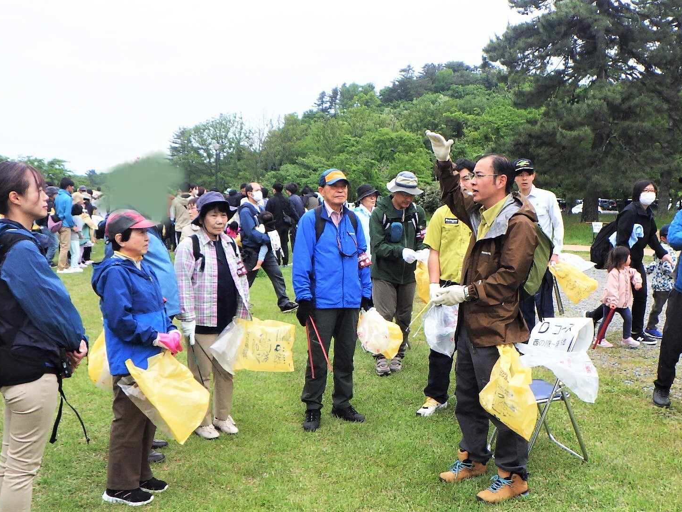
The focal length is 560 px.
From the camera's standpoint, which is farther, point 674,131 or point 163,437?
point 674,131

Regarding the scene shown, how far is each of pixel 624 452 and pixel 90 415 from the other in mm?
4390

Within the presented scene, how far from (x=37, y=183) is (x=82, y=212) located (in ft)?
34.2

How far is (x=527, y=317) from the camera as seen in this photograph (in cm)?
484

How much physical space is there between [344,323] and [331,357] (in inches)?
70.4

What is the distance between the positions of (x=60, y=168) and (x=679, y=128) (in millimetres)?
25069

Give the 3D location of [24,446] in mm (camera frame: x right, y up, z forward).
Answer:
(-1571, -949, 2840)

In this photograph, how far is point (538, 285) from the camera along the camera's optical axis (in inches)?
133

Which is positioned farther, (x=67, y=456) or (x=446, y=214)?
(x=446, y=214)

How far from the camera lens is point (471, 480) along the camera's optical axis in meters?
3.71

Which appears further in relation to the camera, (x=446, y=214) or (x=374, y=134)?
(x=374, y=134)

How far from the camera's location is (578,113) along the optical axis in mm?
21692

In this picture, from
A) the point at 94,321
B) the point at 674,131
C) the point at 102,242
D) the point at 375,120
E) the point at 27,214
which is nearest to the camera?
the point at 27,214

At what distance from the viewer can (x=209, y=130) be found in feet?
80.5

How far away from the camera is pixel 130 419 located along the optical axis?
3.45m

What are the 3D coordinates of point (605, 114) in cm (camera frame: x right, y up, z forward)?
(1064, 569, 2186)

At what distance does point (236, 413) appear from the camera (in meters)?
5.03

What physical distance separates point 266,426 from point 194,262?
154 centimetres

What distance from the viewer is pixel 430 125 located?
154 feet

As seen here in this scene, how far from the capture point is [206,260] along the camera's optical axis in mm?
4247

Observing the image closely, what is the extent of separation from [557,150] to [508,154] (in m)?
2.00

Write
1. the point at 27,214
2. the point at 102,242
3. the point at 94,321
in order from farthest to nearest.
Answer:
the point at 102,242 > the point at 94,321 > the point at 27,214

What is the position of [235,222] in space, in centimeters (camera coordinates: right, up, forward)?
(-139, 44, 739)
